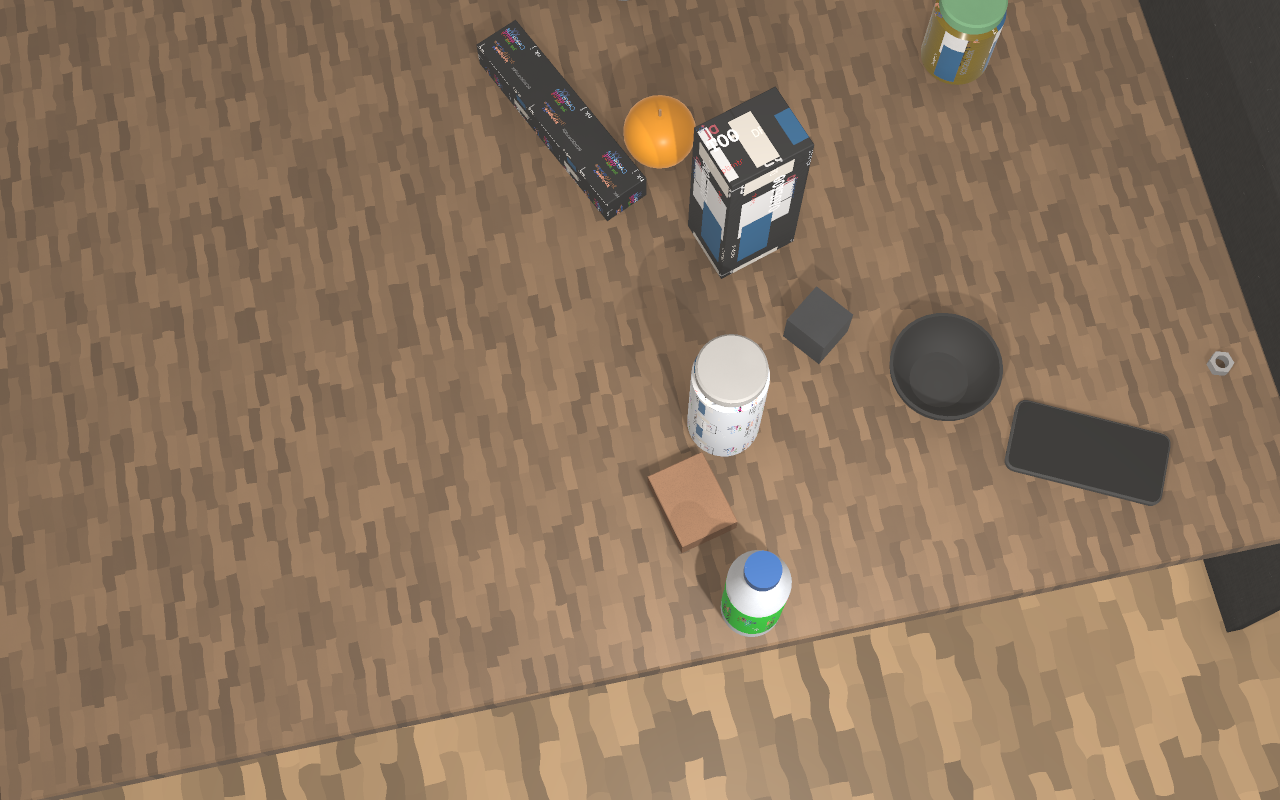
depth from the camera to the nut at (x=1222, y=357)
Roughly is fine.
Approximately 1.5 m

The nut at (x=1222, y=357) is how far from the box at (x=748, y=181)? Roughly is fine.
Approximately 0.5 m

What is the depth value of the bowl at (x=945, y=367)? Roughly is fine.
Approximately 1.5 m

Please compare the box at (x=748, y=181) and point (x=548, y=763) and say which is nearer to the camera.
The box at (x=748, y=181)

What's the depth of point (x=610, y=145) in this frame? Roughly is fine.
Approximately 1.5 m

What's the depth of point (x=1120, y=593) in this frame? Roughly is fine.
Approximately 2.0 m

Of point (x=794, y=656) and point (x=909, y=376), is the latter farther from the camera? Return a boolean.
False

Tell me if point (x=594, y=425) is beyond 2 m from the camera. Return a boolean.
False

